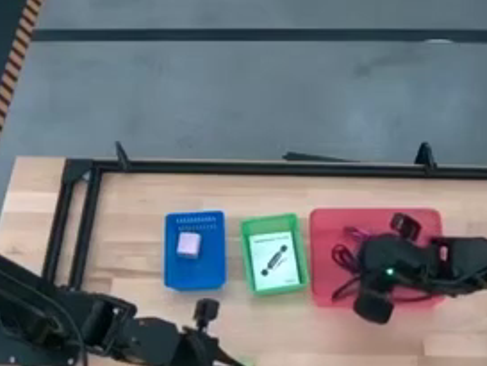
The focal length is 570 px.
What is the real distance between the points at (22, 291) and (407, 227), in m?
0.59
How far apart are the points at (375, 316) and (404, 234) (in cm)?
14.6
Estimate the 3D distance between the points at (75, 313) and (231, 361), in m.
0.24
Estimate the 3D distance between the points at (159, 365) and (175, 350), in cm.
3.0
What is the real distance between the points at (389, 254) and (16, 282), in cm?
50.4
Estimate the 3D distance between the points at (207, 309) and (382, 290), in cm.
29.7
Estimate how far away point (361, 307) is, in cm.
94.0
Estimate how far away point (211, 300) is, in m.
0.86
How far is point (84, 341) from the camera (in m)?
0.77
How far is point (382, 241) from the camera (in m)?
0.84
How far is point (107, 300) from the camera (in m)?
0.79
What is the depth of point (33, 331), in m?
0.90
